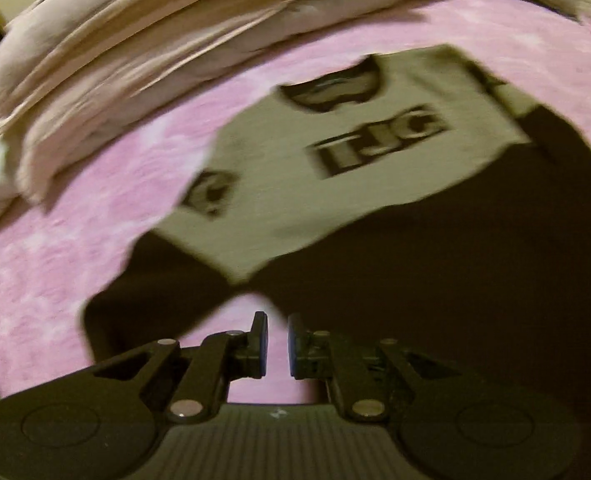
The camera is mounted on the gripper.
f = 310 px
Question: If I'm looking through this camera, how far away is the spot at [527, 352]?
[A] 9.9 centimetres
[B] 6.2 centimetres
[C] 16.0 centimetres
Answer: C

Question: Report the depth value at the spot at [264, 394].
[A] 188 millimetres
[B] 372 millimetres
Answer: A

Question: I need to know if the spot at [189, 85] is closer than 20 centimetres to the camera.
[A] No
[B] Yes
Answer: A

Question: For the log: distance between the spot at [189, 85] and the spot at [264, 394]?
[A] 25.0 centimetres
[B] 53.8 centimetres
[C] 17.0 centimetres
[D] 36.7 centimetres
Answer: D

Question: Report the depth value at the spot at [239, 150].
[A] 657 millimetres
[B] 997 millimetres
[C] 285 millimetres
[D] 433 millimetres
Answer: C

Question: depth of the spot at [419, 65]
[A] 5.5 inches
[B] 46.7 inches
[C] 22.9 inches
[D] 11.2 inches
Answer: D

